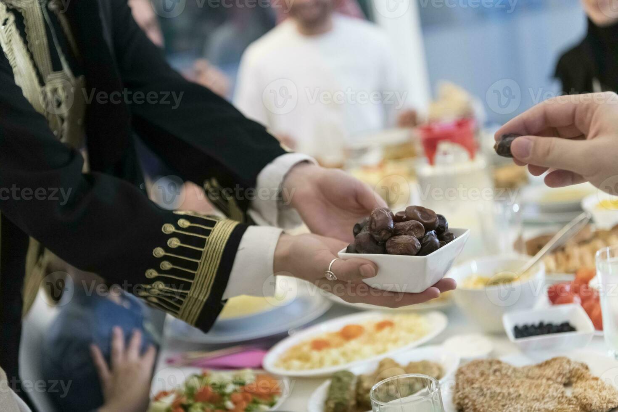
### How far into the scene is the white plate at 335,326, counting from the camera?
1.47 metres

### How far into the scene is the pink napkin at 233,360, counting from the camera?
1.39 metres

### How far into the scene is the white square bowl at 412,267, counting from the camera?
1.07 metres

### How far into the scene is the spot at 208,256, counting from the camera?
1.21 metres

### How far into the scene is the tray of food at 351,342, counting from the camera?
1.38 metres

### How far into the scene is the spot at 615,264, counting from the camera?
1.16 metres

